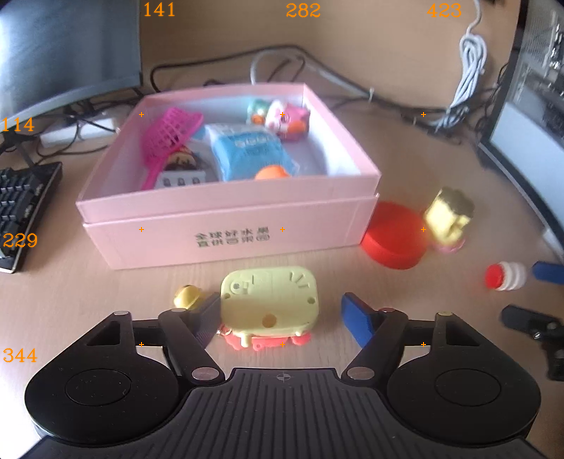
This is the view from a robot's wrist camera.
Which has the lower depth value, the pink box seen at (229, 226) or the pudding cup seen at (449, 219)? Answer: pink box
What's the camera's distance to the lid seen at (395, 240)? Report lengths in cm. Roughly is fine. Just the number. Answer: 19
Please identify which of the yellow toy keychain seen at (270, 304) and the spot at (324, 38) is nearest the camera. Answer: yellow toy keychain seen at (270, 304)
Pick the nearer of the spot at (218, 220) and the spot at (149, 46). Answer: spot at (218, 220)
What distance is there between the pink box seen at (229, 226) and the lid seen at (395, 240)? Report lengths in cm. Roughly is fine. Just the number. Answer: 12
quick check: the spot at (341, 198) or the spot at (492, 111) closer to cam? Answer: spot at (341, 198)
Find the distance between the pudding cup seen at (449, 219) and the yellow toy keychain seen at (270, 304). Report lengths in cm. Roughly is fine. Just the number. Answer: 16
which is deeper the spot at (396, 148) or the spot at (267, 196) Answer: spot at (396, 148)
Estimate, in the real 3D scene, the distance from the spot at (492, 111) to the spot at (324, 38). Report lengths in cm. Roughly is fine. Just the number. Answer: 30
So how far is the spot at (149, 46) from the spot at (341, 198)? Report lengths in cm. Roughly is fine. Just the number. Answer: 37
